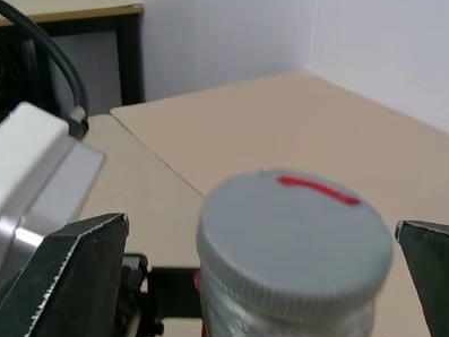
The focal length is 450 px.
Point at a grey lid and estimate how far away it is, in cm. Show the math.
Position in the image: (295, 245)
Edges: (201, 214), (385, 276)
Span in the image = sqrt((385 - 201)^2 + (276 - 214)^2) = 194 px
Physical span: about 3.8 cm
Distance from the camera = focal length * physical span / span in the image = 450 * 3.8 / 194 = 8.8 cm
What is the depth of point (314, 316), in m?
0.076
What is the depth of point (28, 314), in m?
0.061
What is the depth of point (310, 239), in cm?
8.4
